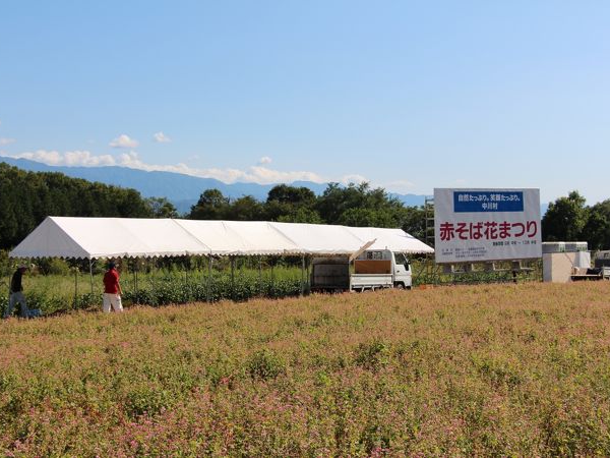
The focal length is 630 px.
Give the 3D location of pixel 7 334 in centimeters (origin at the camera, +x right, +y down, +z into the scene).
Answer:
(-624, 221, 1319)

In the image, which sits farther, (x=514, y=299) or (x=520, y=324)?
(x=514, y=299)

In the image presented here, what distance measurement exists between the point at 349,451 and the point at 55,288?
18.6 metres

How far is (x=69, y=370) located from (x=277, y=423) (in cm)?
405

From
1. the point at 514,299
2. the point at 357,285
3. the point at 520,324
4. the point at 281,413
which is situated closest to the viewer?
the point at 281,413

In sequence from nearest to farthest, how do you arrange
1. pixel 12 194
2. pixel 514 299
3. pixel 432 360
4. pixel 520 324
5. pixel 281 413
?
pixel 281 413, pixel 432 360, pixel 520 324, pixel 514 299, pixel 12 194

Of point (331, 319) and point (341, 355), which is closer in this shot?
point (341, 355)

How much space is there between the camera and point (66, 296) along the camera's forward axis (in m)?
20.6

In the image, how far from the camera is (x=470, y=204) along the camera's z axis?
96.3 feet

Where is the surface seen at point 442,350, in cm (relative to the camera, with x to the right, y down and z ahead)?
(219, 194, 1008)

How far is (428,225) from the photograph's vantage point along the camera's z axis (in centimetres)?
2965

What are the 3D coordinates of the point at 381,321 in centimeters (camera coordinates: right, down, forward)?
(170, 204, 1399)

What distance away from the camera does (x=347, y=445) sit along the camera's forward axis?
5.90 m

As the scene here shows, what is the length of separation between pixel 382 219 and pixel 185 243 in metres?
35.7

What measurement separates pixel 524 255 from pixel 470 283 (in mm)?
2962

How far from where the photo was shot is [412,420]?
626cm

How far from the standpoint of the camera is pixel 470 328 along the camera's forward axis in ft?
41.4

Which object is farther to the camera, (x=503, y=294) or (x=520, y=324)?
(x=503, y=294)

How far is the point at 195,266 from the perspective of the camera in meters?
34.4

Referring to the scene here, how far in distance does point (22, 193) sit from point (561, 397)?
201 ft

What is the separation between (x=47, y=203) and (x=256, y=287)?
4403 cm

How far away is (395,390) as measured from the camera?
7.37 m

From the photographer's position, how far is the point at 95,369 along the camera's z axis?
29.4ft
